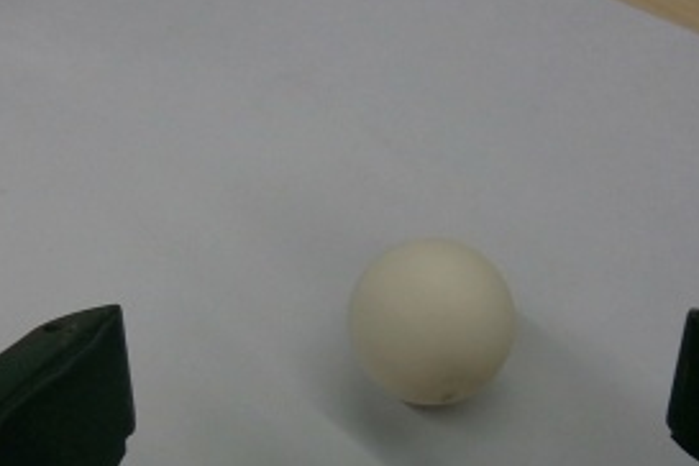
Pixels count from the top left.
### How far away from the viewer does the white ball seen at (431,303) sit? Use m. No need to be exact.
About 0.12 meters.

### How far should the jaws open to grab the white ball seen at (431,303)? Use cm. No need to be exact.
About 4 centimeters.

